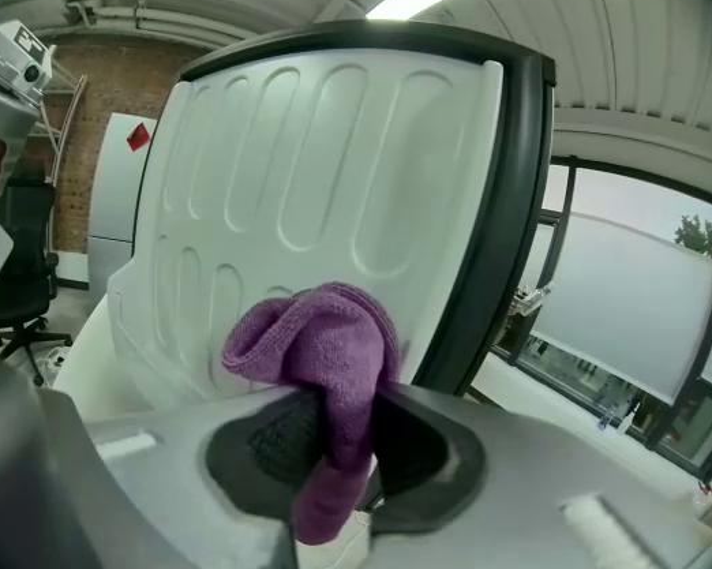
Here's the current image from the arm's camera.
Pixel (437, 287) is more remote from the camera than the purple cloth at (323, 373) by 0.9 in.
Pixel (520, 339) is more remote from the camera than pixel (375, 281) by 59.3 in.
Pixel (351, 195) is more remote from the camera than pixel (303, 365) by 1.1 in.
Pixel (300, 93) is more remote from the camera than pixel (322, 366) by 1.2 in.
